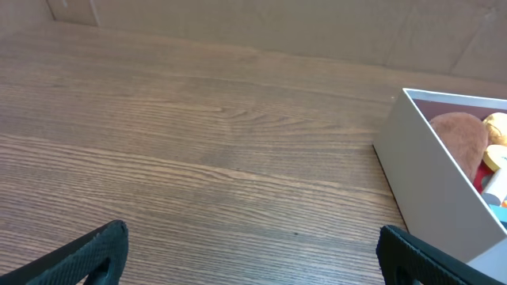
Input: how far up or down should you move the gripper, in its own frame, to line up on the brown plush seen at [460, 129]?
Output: Down by 3.7 centimetres
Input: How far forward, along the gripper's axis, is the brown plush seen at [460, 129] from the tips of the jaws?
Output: Around 18.8 centimetres
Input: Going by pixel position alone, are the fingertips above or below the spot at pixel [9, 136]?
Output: Below
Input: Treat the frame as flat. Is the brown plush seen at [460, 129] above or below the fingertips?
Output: Above
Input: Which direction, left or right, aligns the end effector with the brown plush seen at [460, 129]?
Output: Right
